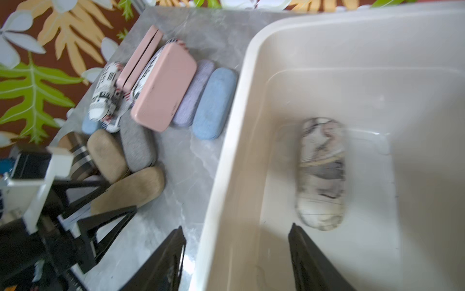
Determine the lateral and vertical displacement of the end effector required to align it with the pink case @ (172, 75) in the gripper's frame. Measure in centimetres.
left 12.1 cm, up 5.9 cm
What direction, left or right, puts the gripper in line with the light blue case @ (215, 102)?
left
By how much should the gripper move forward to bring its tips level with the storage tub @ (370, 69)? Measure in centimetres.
approx. 12.5 cm
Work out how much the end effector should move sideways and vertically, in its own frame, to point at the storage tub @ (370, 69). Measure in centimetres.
right 14.5 cm, up 7.8 cm
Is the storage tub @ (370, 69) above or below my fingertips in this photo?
above
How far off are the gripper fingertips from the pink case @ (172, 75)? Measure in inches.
approx. 12.4 in
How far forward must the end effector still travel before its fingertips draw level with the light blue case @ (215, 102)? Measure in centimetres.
approx. 27.8 cm
